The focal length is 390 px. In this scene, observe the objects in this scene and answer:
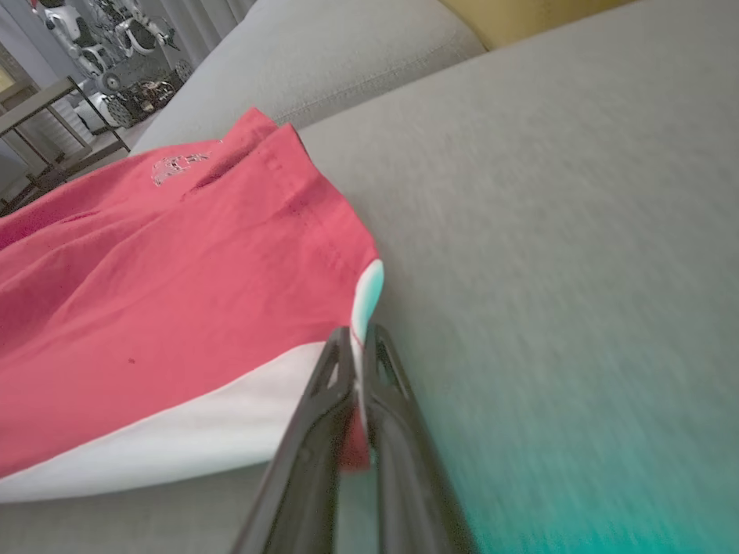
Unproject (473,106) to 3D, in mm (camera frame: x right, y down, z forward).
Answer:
(52, -86, 204)

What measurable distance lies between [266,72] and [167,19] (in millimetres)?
3416

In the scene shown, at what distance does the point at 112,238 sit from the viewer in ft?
0.64

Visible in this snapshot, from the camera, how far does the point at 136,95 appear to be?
2806 millimetres

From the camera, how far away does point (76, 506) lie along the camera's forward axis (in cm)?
10.9

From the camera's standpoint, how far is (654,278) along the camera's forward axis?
0.10 m

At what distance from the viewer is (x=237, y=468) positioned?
10.0cm

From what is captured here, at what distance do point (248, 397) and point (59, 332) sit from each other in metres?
0.13

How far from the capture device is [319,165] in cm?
21.8

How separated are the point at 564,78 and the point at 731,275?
13.6 centimetres

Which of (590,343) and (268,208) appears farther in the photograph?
(268,208)

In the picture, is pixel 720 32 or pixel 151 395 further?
pixel 720 32

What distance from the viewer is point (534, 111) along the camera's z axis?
0.18 meters

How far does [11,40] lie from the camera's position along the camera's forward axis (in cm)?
281.1

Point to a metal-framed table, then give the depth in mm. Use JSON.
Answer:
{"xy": [21, 112], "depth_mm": 1660}

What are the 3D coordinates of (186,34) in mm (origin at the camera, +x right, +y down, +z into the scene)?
(-1481, -1962, 3170)

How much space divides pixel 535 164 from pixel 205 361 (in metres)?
0.14

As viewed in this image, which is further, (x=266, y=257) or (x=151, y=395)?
(x=266, y=257)
